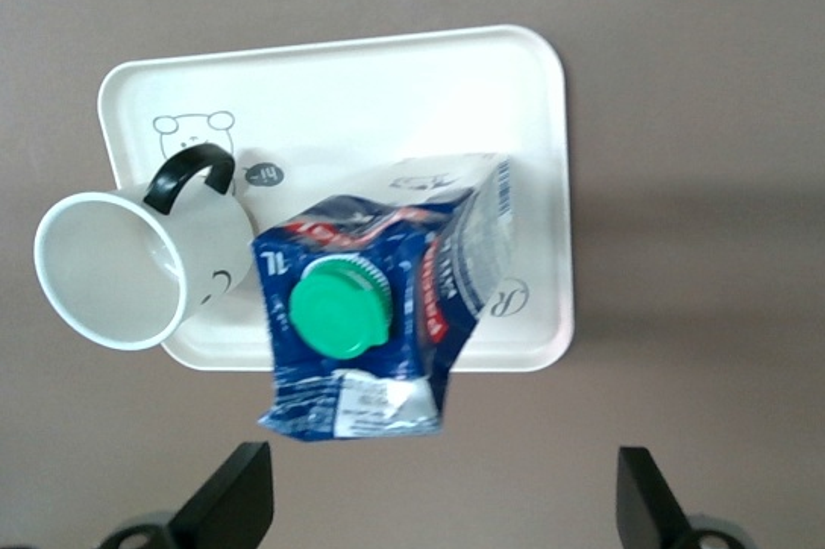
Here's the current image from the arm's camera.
**how far ahead along the gripper direction is the milk seen at (372, 316)
a: 6.6cm
b: 2.5cm
c: 10.7cm
d: 4.0cm**
b

**How big is the sideways gap from the hand to the cup seen at (129, 264), and which way?
a: left: 22.5cm
b: right: 22.5cm**
a

**The milk seen at (372, 316) — left of the gripper or not?
a: Yes
b: No**
a

**Looking down the gripper's axis, how far ahead of the tips is the cup seen at (129, 264)?
a: 22.7cm
b: 45.3cm**
a

